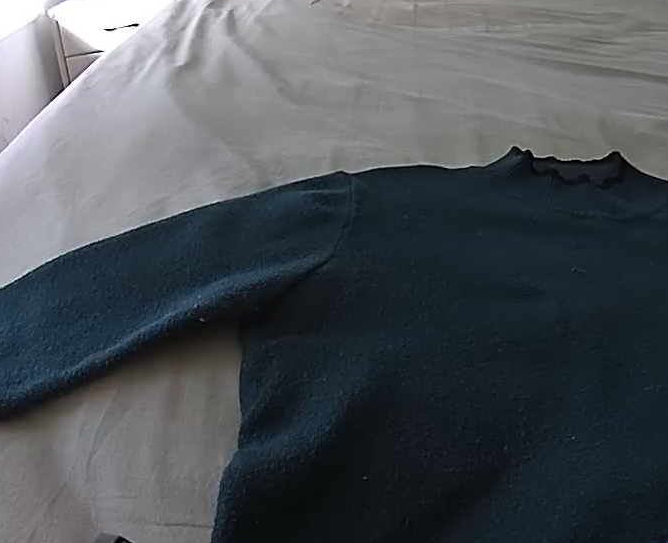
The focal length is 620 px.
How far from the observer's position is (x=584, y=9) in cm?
110.8

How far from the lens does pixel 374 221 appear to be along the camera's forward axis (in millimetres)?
419

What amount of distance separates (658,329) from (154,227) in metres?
0.335

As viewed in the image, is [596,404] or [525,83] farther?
[525,83]

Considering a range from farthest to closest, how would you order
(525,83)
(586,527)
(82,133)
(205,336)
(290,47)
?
(290,47) > (525,83) > (82,133) > (205,336) > (586,527)

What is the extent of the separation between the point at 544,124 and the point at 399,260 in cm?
29.9

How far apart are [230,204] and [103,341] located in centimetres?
14.6

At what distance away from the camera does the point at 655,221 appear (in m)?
0.441

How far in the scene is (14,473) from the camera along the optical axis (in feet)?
0.880

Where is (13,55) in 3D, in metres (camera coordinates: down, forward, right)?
(-0.679, 1.609, -0.972)

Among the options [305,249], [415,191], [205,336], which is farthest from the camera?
[415,191]

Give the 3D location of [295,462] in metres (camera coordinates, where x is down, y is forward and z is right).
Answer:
(0.084, 0.264, -0.018)

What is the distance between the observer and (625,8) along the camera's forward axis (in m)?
1.156

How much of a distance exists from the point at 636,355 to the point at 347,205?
22.1cm

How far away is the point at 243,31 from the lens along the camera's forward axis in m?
0.886

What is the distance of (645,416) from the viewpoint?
0.266 meters

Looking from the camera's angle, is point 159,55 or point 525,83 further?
point 159,55

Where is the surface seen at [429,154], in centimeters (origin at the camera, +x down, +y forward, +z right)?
(-10.4, 53.0, 8.2)

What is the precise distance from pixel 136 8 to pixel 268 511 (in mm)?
1827

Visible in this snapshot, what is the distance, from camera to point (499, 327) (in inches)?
12.76

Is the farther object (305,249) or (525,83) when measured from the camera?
(525,83)

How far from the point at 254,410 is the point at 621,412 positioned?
18.0 cm

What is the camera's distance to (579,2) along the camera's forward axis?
3.795 ft
